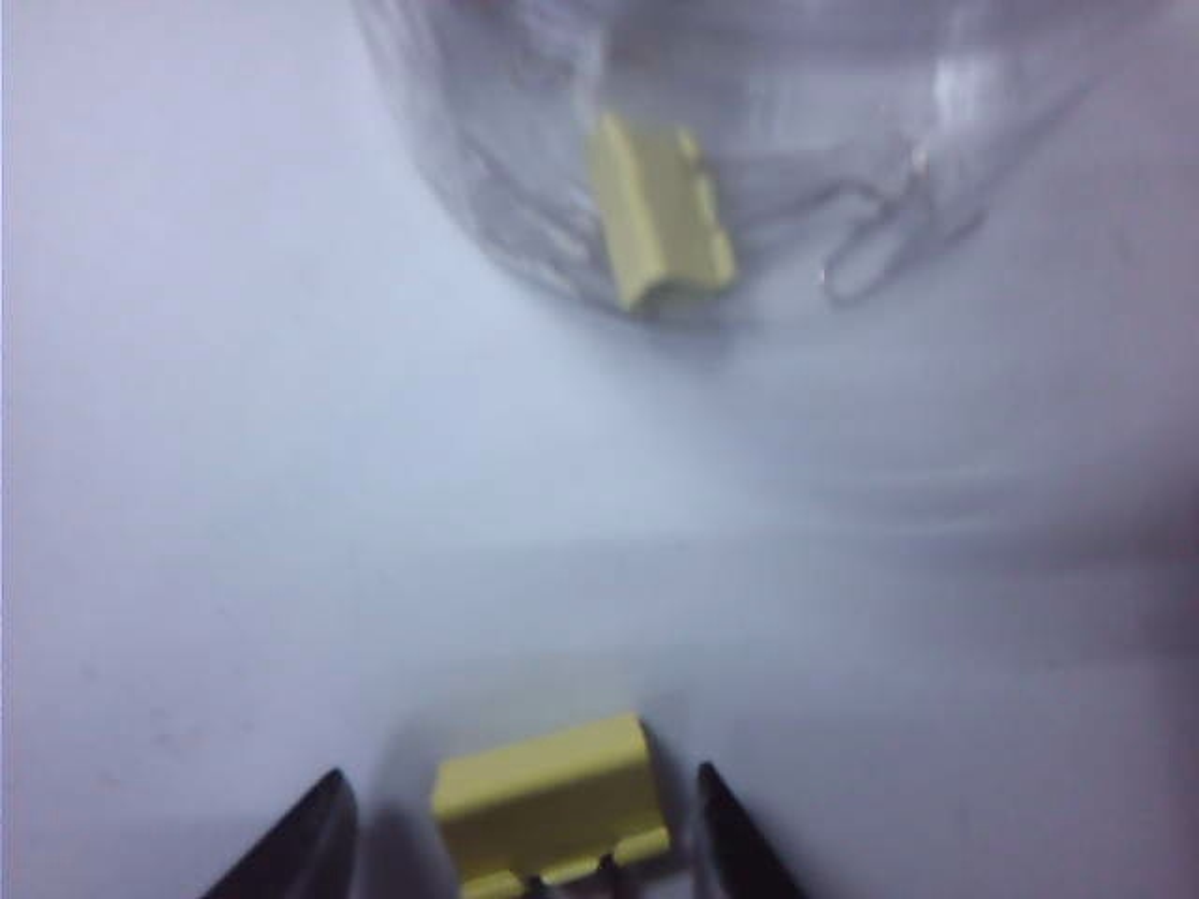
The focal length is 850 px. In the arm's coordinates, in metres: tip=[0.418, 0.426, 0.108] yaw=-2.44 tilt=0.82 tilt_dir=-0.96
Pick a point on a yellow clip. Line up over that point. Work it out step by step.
Yellow clip: at (667, 242)
Spot straight below the gripper: (531, 773)
Offset right in the image ≈ 0.016 m
Offset up in the image ≈ 0.068 m
Image right, in the arm's axes = (cos(yaw), sin(yaw)) = (cos(-2.44), sin(-2.44)) = (-0.764, -0.645)
Image up, in the arm's axes = (-sin(yaw), cos(yaw)) = (0.645, -0.764)
Move = offset right × image right + offset up × image up = 0.016 × (-0.764, -0.645) + 0.068 × (0.645, -0.764) = (0.032, -0.062) m
Goal = tip + move = (0.418, 0.426) + (0.032, -0.062) = (0.450, 0.364) m
Length of the move = √(0.032² + (-0.062)²) = 0.070 m
Lined up before moving (within 0.02 m)? 0.070 ≥ 0.02, so no
